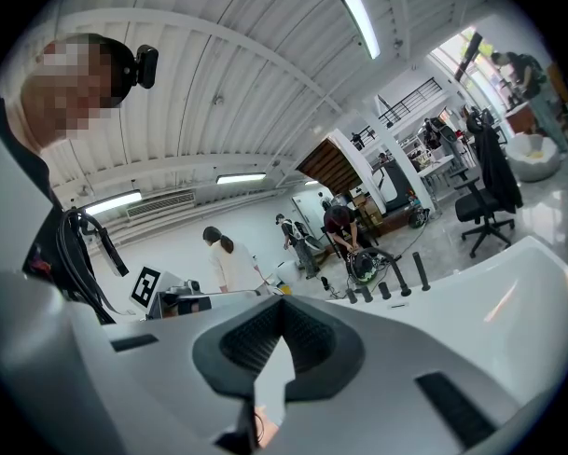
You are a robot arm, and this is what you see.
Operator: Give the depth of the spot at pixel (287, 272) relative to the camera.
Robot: Approximately 302.3 centimetres
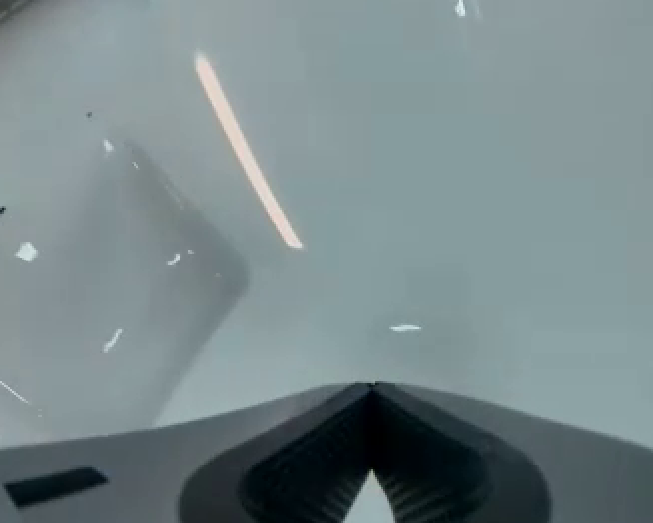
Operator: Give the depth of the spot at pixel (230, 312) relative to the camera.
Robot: Approximately 51.3 centimetres
